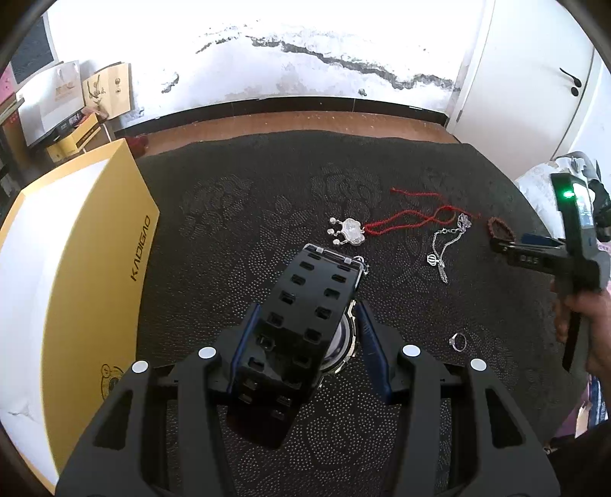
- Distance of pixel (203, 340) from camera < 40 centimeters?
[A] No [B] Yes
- B
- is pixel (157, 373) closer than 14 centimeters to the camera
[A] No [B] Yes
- B
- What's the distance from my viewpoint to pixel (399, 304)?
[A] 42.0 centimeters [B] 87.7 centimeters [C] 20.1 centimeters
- C
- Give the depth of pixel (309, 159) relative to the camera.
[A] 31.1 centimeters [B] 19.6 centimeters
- A
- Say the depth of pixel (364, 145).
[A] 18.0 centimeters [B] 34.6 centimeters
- B
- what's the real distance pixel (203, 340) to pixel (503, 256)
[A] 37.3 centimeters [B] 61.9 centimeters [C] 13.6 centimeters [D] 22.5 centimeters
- A
